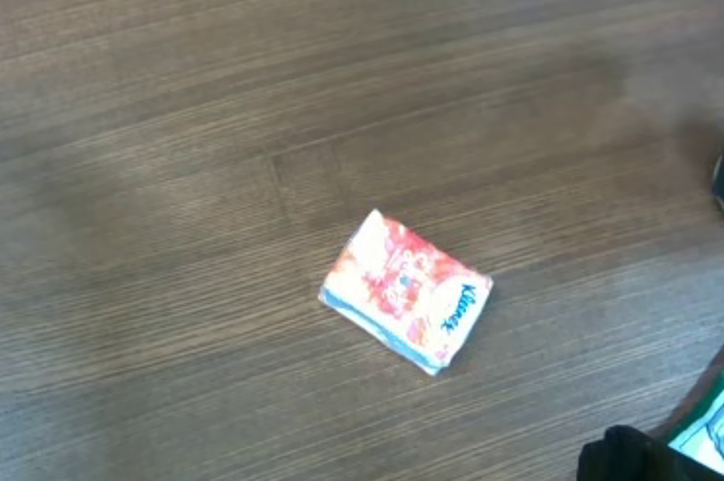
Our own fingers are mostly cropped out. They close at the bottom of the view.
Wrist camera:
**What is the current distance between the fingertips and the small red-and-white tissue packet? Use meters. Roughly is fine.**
0.23 m

